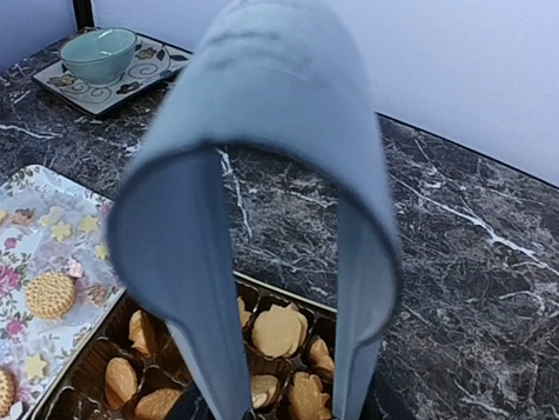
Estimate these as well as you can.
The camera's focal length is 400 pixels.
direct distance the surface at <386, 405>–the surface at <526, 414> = 0.30 m
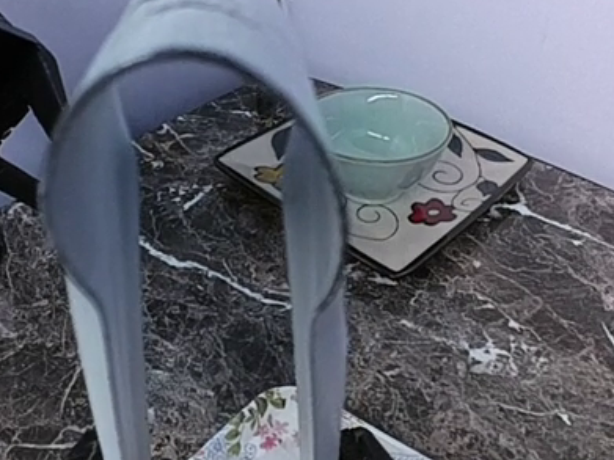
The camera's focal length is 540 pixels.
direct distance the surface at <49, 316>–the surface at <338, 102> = 0.28 m
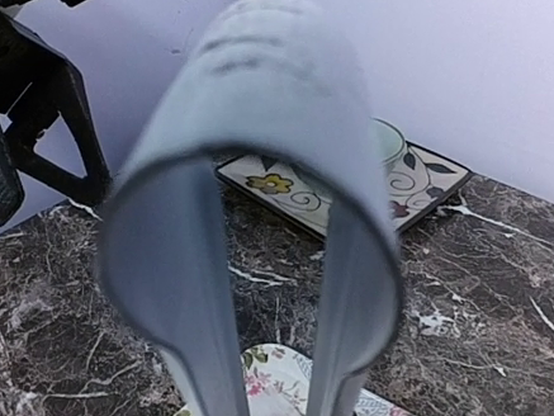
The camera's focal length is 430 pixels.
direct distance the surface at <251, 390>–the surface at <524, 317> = 0.22 m
